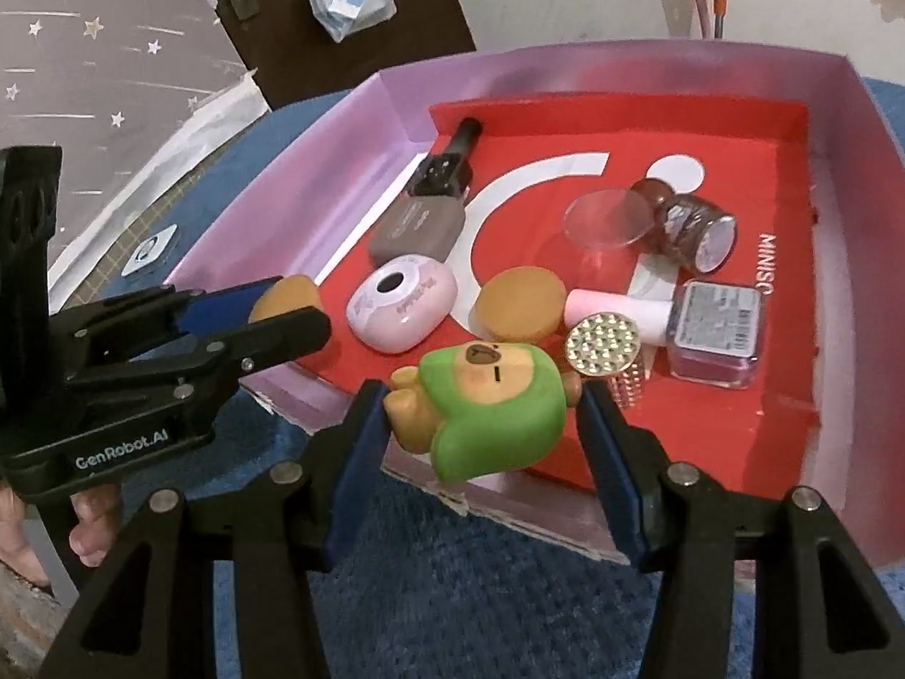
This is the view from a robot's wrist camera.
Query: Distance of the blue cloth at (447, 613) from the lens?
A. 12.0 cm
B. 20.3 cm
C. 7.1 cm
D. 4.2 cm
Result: A
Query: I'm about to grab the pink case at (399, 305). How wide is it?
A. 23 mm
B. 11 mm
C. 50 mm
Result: C
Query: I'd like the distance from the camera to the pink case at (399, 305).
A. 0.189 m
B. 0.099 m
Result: A
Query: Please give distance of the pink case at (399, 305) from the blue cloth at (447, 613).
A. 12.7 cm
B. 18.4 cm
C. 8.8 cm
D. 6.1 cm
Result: A
